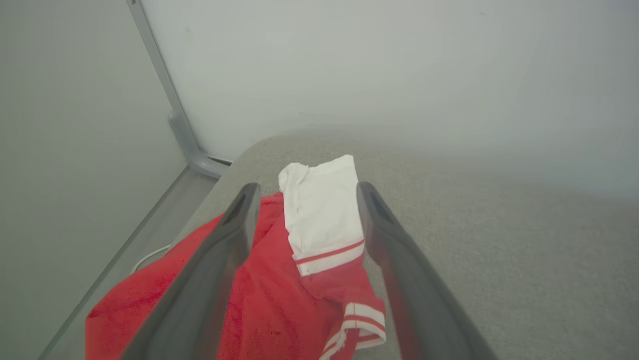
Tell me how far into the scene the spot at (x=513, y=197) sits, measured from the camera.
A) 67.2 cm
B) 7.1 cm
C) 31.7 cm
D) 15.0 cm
C
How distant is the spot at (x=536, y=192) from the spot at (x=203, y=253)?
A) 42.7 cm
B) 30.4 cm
A
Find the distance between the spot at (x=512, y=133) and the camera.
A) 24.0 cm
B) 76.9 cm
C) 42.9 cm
C
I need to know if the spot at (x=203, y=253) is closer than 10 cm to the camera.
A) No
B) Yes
B
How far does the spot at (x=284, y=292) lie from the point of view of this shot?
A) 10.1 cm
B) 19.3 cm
B
